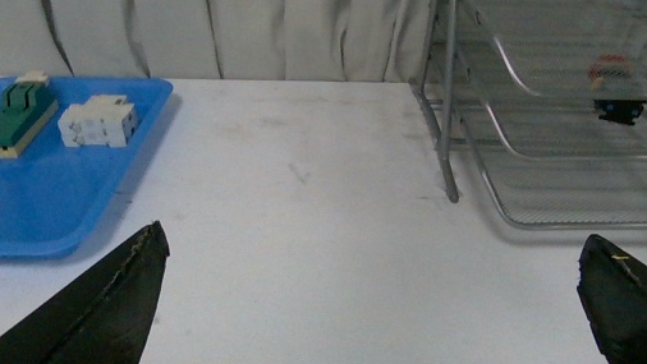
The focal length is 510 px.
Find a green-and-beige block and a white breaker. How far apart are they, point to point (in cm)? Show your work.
Green-and-beige block: pixel (14, 116), depth ≈ 59.8 cm
White breaker: pixel (97, 121), depth ≈ 57.9 cm
Offset in the image plane ≈ 10.8 cm
Depth offset = 59.8 - 57.9 = 1.9 cm
Distance = √(offset in the image plane² + depth offset²) = √(10.8² + 1.9²) = 11.0 cm
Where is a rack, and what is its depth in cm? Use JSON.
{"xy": [454, 63], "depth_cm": 53.1}
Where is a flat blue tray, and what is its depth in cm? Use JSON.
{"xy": [27, 192], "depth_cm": 52.3}
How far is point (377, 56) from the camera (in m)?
0.730
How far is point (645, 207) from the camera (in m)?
0.518
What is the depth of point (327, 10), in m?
0.676
